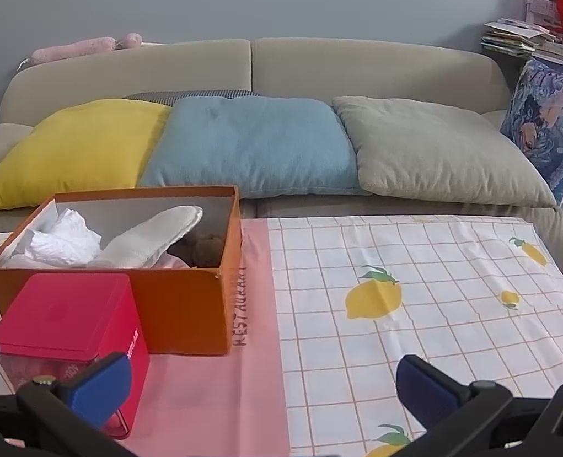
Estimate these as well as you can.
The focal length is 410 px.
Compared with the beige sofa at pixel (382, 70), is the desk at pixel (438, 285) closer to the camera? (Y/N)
Y

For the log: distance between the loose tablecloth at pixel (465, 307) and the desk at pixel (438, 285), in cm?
5.8

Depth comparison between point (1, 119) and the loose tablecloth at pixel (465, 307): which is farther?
point (1, 119)

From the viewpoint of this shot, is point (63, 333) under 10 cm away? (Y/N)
N

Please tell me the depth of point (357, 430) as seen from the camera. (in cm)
36.6

